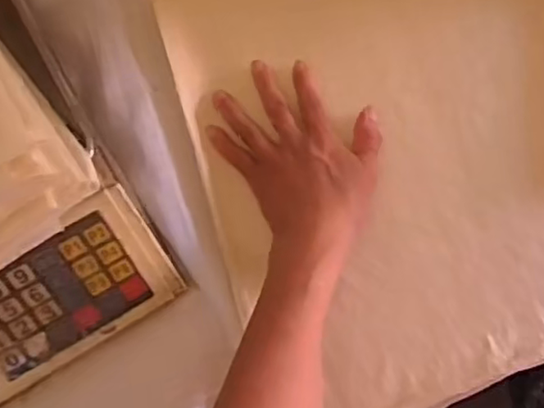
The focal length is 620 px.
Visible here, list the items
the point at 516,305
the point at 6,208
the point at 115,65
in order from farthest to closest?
1. the point at 115,65
2. the point at 516,305
3. the point at 6,208

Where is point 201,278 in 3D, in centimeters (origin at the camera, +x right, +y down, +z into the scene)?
(-5.1, 5.4, 48.2)

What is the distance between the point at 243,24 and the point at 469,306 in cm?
30.0

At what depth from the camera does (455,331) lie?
0.460 meters

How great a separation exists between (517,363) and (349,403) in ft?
0.402

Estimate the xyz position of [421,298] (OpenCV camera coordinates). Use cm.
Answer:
(11.4, 7.2, 47.1)

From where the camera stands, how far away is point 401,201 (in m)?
0.485

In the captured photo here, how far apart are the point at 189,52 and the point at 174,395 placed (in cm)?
26.7

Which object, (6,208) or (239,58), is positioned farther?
(239,58)

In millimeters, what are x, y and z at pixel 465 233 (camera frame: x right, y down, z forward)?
(152, 23, 479)

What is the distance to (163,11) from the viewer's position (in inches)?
21.23

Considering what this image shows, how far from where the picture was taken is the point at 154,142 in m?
0.503

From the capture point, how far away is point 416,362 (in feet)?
1.481

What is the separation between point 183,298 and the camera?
1.590 ft

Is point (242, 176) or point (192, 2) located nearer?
point (242, 176)

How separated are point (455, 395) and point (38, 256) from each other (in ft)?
0.977

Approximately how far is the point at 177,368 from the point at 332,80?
0.829ft

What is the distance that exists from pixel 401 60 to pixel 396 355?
0.240 meters

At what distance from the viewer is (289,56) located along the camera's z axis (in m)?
0.527

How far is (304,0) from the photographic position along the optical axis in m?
0.545

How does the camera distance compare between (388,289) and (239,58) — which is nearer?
(388,289)

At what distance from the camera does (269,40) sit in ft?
1.749

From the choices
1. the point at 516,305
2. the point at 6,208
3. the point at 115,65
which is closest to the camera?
the point at 6,208
